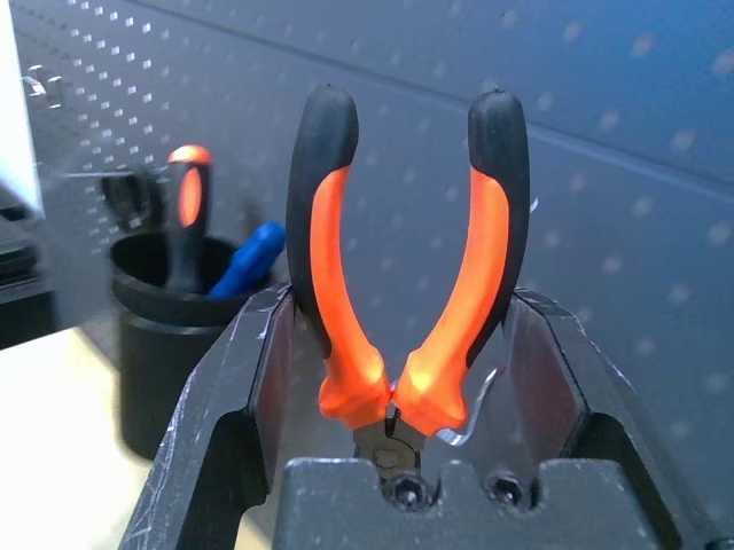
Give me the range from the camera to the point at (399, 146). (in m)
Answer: 0.225 m.
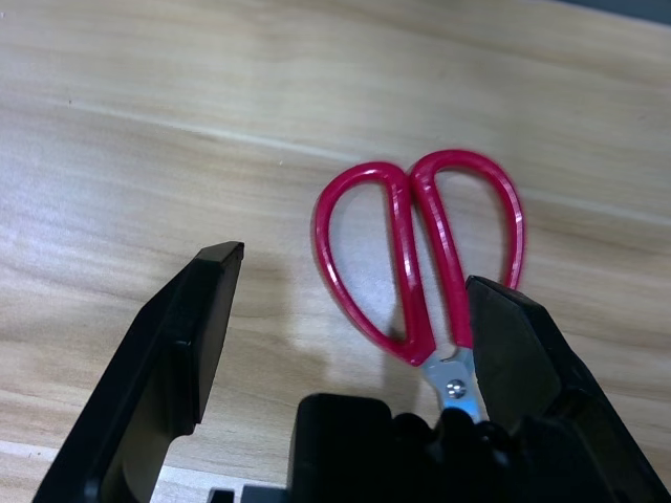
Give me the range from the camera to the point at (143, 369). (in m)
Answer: 0.071 m.
